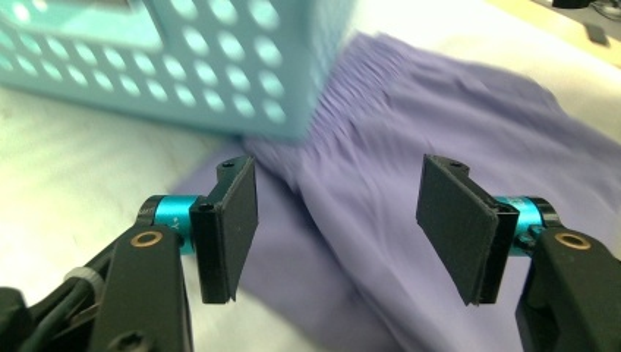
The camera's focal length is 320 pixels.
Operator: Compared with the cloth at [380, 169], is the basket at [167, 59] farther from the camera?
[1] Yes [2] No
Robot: [2]
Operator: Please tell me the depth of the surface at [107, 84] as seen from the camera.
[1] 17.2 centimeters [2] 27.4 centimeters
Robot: [1]
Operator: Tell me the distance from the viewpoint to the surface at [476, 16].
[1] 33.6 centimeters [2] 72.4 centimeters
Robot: [1]
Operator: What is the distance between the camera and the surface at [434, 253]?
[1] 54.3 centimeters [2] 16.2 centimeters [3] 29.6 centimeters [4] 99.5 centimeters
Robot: [2]
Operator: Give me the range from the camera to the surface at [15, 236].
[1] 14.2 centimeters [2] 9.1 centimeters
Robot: [1]
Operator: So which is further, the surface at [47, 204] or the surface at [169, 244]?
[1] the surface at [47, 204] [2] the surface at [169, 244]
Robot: [1]
